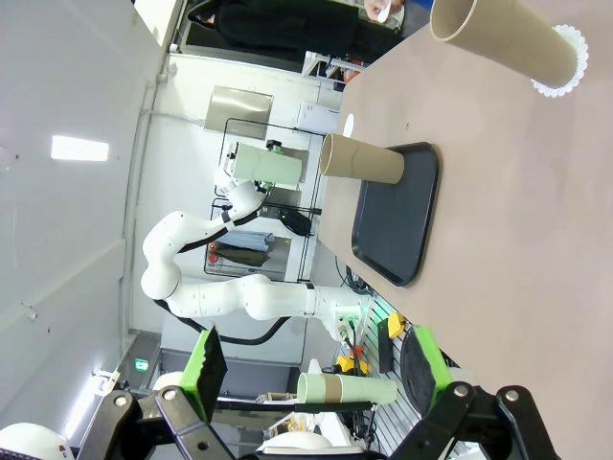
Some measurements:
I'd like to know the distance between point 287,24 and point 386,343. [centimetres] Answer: approx. 214.0 centimetres
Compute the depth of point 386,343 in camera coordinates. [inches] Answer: approx. 35.4 inches
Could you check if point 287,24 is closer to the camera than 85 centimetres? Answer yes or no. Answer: no
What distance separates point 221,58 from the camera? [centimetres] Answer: approx. 403.1 centimetres
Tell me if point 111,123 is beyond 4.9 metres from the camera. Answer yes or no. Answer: no
